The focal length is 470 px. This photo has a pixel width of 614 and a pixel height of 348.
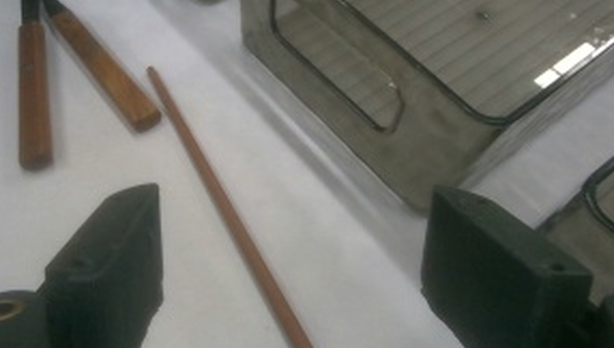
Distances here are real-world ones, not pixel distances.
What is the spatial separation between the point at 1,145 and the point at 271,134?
142mm

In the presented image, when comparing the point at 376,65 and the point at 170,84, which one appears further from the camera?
the point at 170,84

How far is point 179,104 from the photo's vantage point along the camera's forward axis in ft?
0.82

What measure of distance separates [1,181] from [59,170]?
0.094ft

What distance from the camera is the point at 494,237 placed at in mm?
81

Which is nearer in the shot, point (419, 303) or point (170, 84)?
point (419, 303)

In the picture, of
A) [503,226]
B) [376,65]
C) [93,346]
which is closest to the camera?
[93,346]

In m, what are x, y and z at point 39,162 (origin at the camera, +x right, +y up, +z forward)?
(-0.133, 0.006, 0.218)

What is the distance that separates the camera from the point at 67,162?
0.738ft

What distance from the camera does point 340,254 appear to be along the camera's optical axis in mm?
214

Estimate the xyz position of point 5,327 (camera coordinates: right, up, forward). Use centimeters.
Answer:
(-4.0, -2.1, 5.7)

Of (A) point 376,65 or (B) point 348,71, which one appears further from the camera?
(B) point 348,71

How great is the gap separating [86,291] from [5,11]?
0.958 feet

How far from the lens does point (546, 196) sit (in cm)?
23.9

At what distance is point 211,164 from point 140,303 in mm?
154

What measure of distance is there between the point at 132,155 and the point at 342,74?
0.11m

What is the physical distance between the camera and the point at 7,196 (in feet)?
0.70

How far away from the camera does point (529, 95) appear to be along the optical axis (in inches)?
10.63

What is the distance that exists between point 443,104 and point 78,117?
0.18 m

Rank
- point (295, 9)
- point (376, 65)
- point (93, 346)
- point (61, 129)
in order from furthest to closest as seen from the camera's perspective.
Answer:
1. point (61, 129)
2. point (295, 9)
3. point (376, 65)
4. point (93, 346)

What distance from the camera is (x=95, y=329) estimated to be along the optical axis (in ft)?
0.21

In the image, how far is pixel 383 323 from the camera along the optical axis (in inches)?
7.89

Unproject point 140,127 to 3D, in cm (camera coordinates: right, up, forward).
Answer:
(-8.6, 2.4, 23.4)
